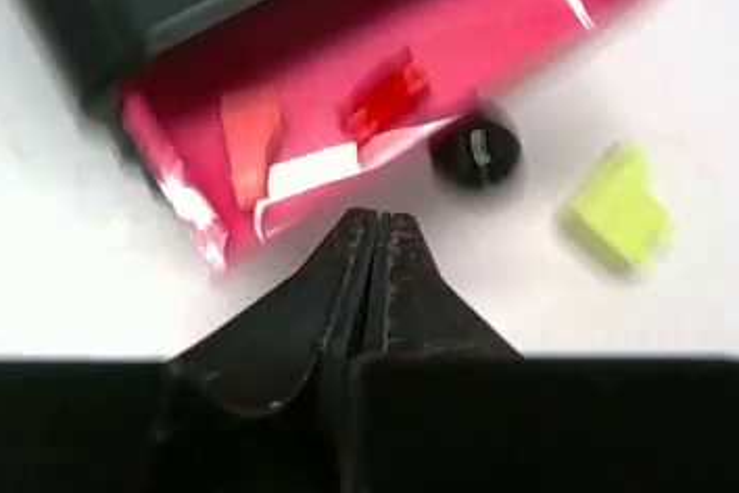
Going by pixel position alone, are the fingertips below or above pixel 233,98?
In the image, the fingertips are below pixel 233,98.
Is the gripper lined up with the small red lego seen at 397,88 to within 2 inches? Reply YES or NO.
NO.
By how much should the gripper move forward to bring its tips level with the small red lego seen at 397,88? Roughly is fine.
About 4 inches, forward only.
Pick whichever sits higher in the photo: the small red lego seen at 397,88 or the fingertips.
The small red lego seen at 397,88 is higher in the photo.
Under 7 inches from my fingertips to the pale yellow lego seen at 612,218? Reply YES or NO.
NO.
